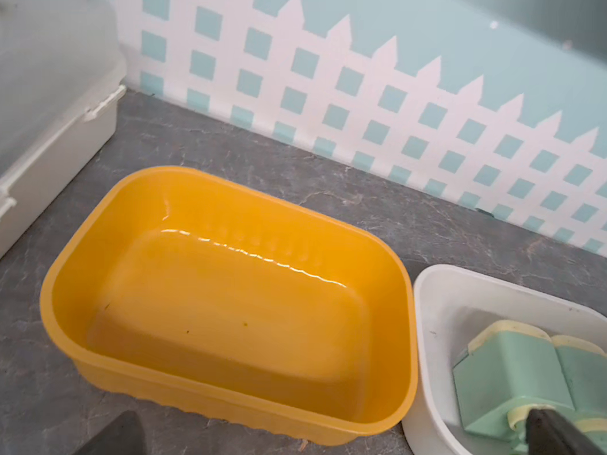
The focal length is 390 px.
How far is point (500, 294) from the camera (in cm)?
37.3
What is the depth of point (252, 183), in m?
0.437
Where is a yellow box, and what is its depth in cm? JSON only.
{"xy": [224, 305], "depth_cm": 32.3}
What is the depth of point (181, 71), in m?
0.489
